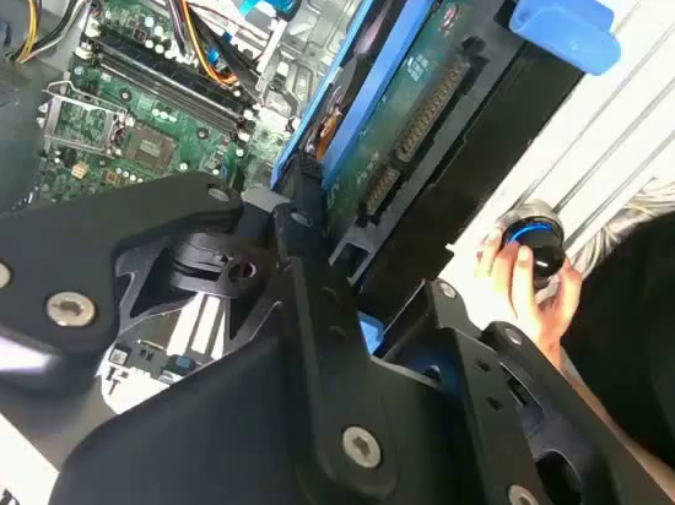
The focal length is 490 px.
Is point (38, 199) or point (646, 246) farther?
point (646, 246)

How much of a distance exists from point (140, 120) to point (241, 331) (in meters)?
0.39

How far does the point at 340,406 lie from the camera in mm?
68

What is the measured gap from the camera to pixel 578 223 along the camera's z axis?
52.8cm

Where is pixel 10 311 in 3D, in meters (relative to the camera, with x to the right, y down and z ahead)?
(-0.041, 0.007, 0.059)

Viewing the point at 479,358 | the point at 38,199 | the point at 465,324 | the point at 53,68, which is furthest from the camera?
the point at 38,199

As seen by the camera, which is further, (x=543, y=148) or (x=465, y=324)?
(x=543, y=148)

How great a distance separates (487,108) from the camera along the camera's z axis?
0.339 ft

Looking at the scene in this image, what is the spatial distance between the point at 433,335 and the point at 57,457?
0.07 meters

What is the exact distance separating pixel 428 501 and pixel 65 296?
5.8 cm

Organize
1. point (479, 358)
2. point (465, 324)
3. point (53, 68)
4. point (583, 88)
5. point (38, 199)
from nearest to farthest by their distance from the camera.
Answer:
point (479, 358)
point (465, 324)
point (53, 68)
point (583, 88)
point (38, 199)

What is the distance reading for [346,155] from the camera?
139mm

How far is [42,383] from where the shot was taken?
60 millimetres

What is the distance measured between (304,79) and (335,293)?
361 mm

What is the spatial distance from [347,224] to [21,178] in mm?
441

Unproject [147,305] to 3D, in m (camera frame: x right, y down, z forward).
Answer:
(-0.039, 0.011, 0.099)

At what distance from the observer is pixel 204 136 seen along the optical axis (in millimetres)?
446

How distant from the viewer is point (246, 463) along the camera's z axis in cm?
6.2

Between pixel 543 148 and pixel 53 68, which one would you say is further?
pixel 543 148

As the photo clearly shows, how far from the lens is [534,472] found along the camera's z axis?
76 millimetres

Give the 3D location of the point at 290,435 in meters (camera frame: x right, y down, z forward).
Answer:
(-0.007, 0.025, 0.067)

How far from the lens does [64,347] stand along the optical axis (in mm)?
59

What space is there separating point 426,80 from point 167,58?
0.35 metres
